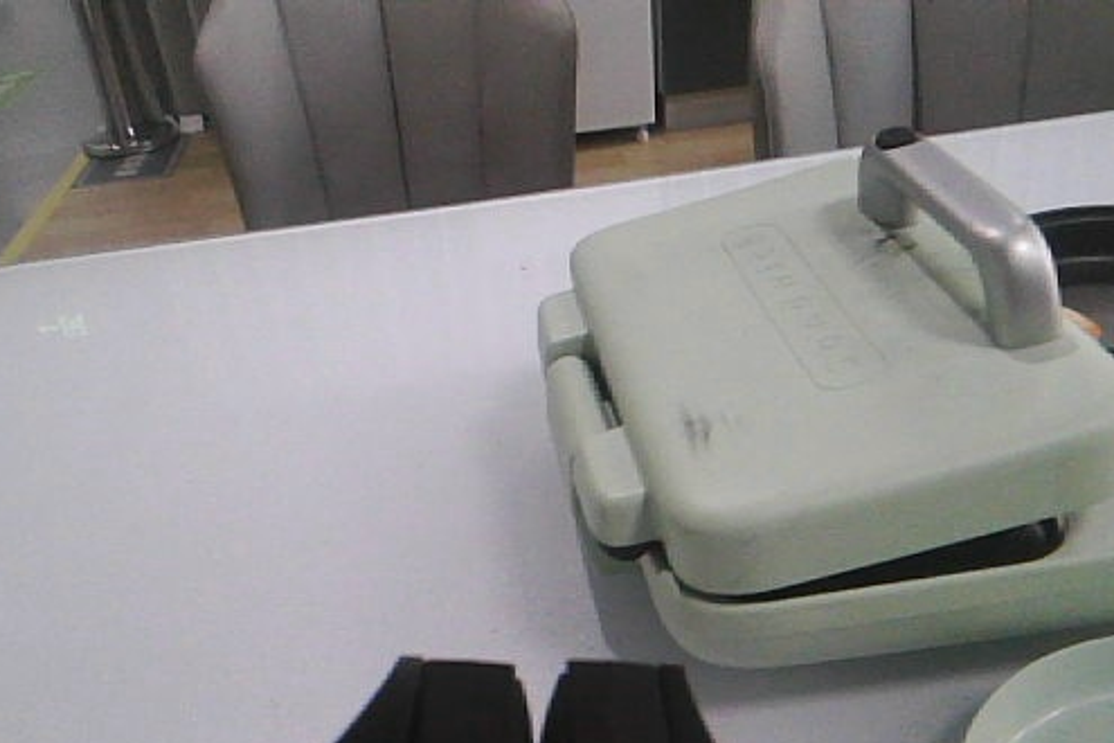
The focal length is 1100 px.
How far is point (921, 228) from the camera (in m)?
0.470
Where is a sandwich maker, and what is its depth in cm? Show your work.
Location: (833, 410)
Edges: (557, 441), (1113, 357)
Apparent size = √((1113 - 557)² + (441 - 357)²) = 562 px
Physical size ≈ 20.6 cm
Distance = focal length · physical size / apparent size = 1100 · 20.6 / 562 = 40.3 cm
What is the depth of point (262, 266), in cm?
83.2
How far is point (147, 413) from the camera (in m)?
0.660
